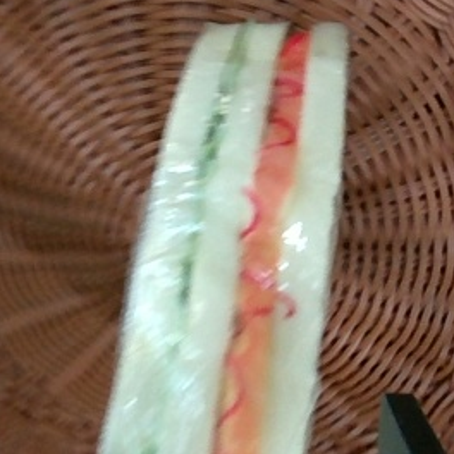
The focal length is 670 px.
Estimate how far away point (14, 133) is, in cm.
25.9
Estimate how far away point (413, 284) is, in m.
0.25
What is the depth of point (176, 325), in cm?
15.9
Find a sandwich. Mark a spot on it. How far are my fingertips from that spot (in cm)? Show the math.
Where the fingertips would meet: at (189, 403), depth ≈ 16.3 cm
Sandwich: at (234, 284), depth ≈ 16.2 cm
Forward = object depth - fingertip depth = 16.2 - 16.3 = -0.1 cm
Right of the fingertips ≈ 1.1 cm
Down from the fingertips ≈ -2.9 cm
Straight-line distance = √(forward² + right² + down²) = √((-0.1)² + 1.1² + (-2.9)²) = 3.1 cm
